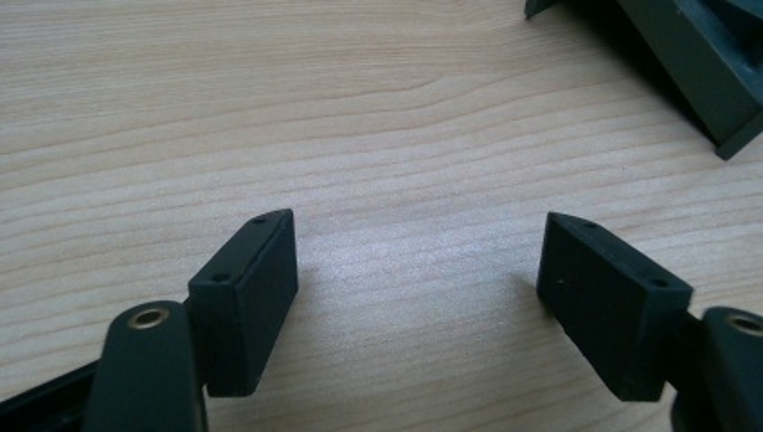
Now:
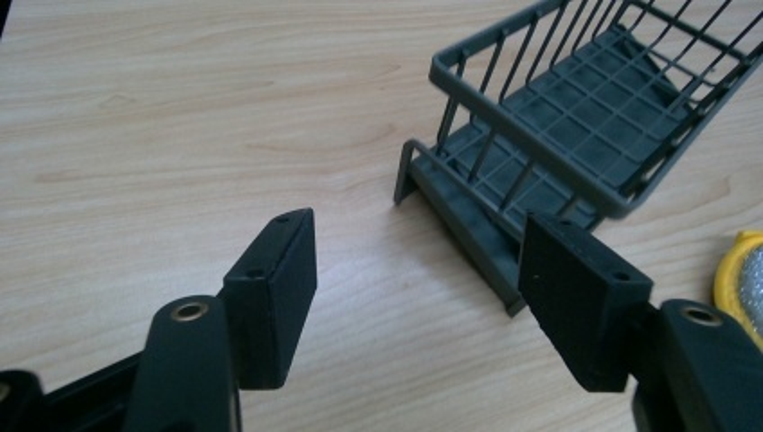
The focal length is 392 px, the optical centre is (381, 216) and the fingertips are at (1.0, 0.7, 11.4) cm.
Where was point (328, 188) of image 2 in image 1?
[429, 0]
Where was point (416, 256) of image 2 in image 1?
[561, 76]
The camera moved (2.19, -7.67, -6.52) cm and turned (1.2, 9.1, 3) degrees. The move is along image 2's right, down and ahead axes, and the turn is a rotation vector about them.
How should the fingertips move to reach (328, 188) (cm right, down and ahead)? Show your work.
In image 1: (429, 0)
Lens distortion: small
Corrected for the turn = (429, 0) rotated by (-1.2, -9.1, -3) degrees = (355, 11)
Disparity in y = 11 - 188 = -177 px
Pixels from centre = 11 - 216 = -205 px
Depth = (focal length · move down - pixels from centre · move ahead) / disparity = (392 · (-7.67) - (-205) · (-6.52)) / (-177) = (-3006.64 - 1336.6) / (-177) = -4343.24 / (-177) = 24.5 cm
Right of the camera = (x - centre x) · depth / focal length = (328 - 381) · 24.5 / 392 = -3.3 cm
Down from the camera = (y - centre y) · depth / focal length = (188 - 216) · 24.5 / 392 = -1.8 cm
Offset = (right, down, depth) - fingertips = (-3.3, -1.8, 24.5) - (1.0, 0.7, 11.4) = (-4.3, -2.5, 13.1) cm
Between the fingers? no
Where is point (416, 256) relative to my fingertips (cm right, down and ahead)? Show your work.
In image 1: (561, 76)
Lens distortion: small
Corrected for the turn = (561, 76) rotated by (-1.2, -9.1, -3) degrees = (483, 86)
Disparity in y = 86 - 256 = -170 px
Pixels from centre = 86 - 216 = -130 px
Depth = (focal length · move down - pixels from centre · move ahead) / disparity = (392 · (-7.67) - (-130) · (-6.52)) / (-170) = (-3006.64 - 847.6) / (-170) = -3854.24 / (-170) = 22.7 cm
Right of the camera = (x - centre x) · depth / focal length = (416 - 381) · 22.7 / 392 = 2.0 cm
Down from the camera = (y - centre y) · depth / focal length = (256 - 216) · 22.7 / 392 = 2.3 cm
Offset = (right, down, depth) - fingertips = (2.0, 2.3, 22.7) - (1.0, 0.7, 11.4) = (1.0, 1.6, 11.3) cm
Between the fingers? no
